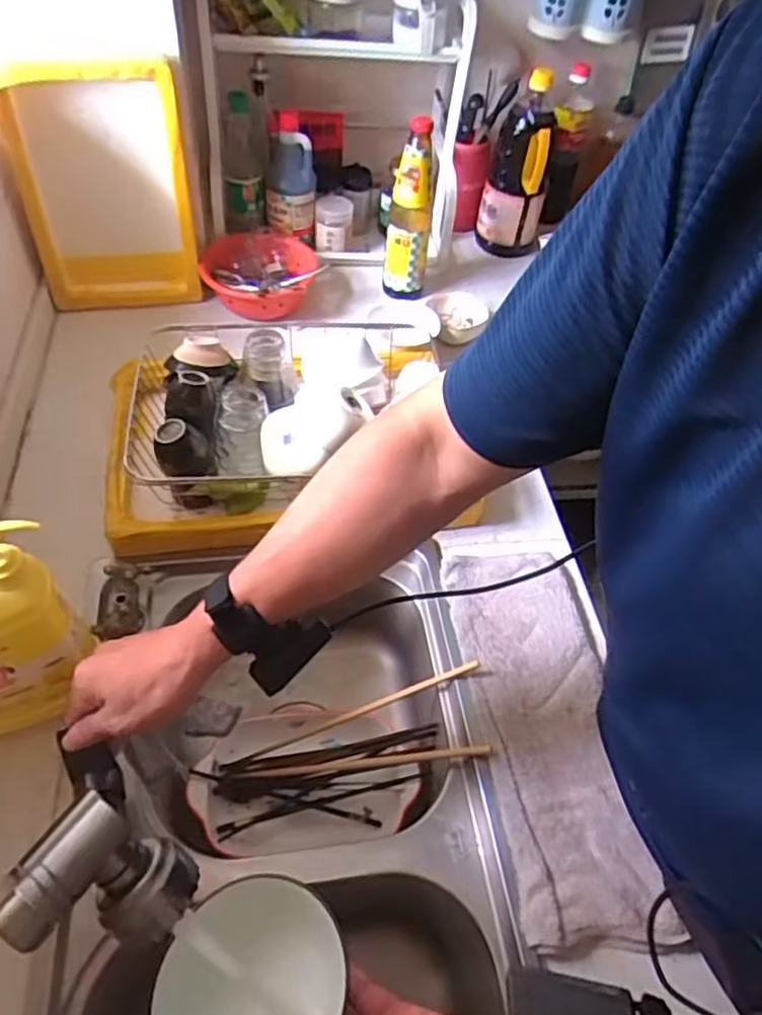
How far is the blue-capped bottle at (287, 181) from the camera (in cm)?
113.3
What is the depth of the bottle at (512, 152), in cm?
119.3
